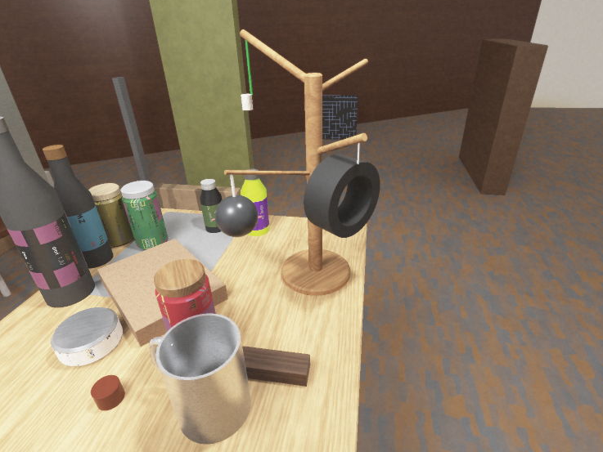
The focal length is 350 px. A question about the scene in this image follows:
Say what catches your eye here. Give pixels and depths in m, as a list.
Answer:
- jar [112,213]: 0.693 m
- bottle [260,200]: 0.715 m
- cylinder [107,392]: 0.416 m

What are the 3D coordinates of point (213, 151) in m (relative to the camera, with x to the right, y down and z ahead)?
(-0.526, -0.444, 2.060)

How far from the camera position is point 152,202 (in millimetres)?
676

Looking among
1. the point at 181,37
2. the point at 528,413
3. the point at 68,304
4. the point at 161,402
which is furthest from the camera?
the point at 181,37

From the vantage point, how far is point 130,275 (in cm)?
59.7

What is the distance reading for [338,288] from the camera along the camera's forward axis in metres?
0.59

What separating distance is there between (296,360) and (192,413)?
140 mm

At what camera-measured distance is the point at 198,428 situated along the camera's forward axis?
0.37 meters

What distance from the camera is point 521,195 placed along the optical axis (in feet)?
7.41

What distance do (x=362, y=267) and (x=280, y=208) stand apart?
5.200ft

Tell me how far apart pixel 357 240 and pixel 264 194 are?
0.22m

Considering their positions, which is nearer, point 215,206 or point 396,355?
point 215,206

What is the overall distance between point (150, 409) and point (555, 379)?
4.116 feet

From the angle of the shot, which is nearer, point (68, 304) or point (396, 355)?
point (68, 304)

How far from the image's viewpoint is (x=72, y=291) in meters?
0.57

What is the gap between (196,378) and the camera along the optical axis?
1.087ft

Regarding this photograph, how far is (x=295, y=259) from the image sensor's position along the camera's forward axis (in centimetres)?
65.3

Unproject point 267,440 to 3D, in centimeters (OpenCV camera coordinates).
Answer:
(-3.8, 23.8, 38.8)
